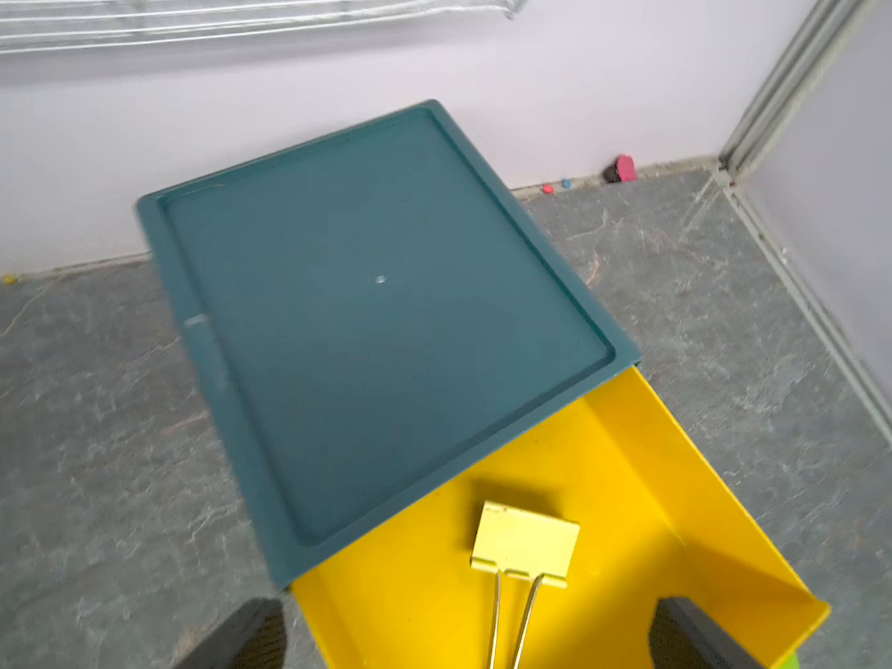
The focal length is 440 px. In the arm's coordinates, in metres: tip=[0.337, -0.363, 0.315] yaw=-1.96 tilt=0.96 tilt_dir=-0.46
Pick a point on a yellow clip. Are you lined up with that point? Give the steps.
Yellow clip: pixel (526, 543)
Where the gripper would land if lowered vertically: (429, 621)
Offset right in the image ≈ 0.049 m
Offset up in the image ≈ 0.034 m
Image right, in the arm's axes = (cos(yaw), sin(yaw)) = (cos(-1.96), sin(-1.96)) = (-0.379, -0.925)
Image up, in the arm's axes = (-sin(yaw), cos(yaw)) = (0.925, -0.379)
Move = offset right × image right + offset up × image up = 0.049 × (-0.379, -0.925) + 0.034 × (0.925, -0.379) = (0.013, -0.058) m
Target = tip + move = (0.337, -0.363) + (0.013, -0.058) = (0.350, -0.421) m
Distance to move = √(0.013² + (-0.058)²) = 0.059 m
Lined up (within 0.02 m)? 0.059 ≥ 0.02, so no
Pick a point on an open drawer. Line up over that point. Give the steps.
Open drawer: pixel (643, 473)
Where the gripper would land if lowered vertically: (429, 621)
Offset right in the image ≈ 0.122 m
Offset up in the image ≈ 0.072 m
Image right, in the arm's axes = (cos(yaw), sin(yaw)) = (cos(-1.96), sin(-1.96)) = (-0.379, -0.925)
Image up, in the arm's axes = (-sin(yaw), cos(yaw)) = (0.925, -0.379)
Move = offset right × image right + offset up × image up = 0.122 × (-0.379, -0.925) + 0.072 × (0.925, -0.379) = (0.020, -0.140) m
Target = tip + move = (0.337, -0.363) + (0.020, -0.140) = (0.357, -0.503) m
Distance to move = √(0.020² + (-0.140)²) = 0.141 m
Already lined up (within 0.02 m)? 0.141 ≥ 0.02, so no
